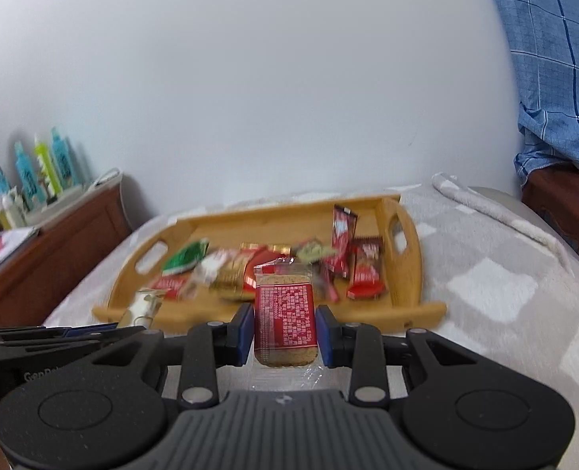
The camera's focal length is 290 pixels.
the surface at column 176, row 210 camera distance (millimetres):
740
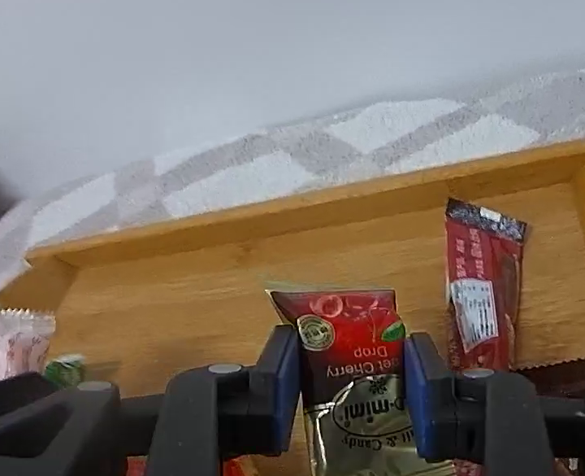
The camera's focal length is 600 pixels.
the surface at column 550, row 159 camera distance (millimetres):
263
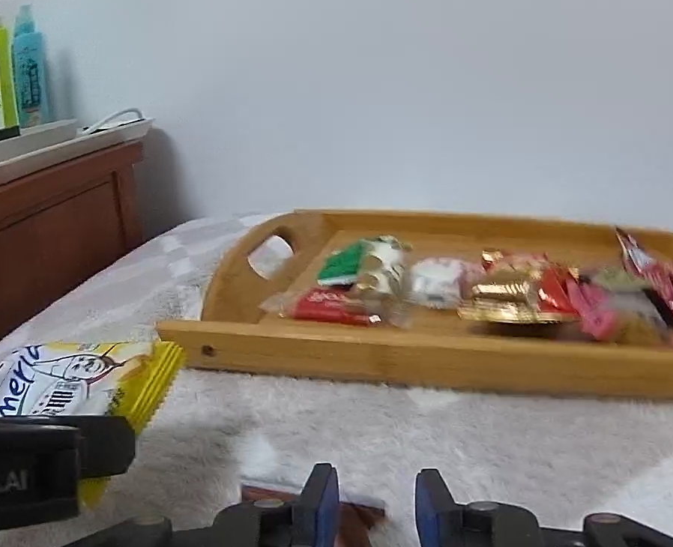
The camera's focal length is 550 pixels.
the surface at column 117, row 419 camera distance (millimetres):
164
